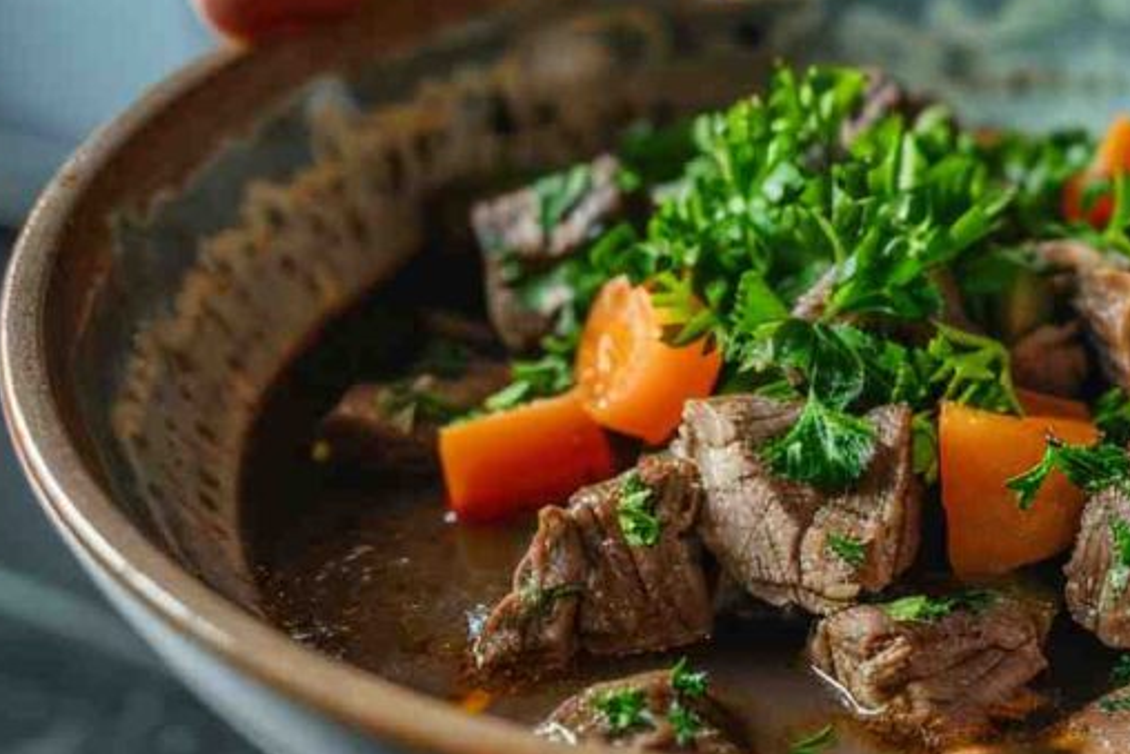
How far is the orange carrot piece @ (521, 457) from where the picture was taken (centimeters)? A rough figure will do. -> That's 57 cm.
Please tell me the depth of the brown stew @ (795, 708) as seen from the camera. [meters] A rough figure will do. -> Roughly 0.54 m.
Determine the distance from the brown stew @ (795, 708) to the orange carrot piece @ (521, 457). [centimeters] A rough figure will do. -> Roughly 7 cm.
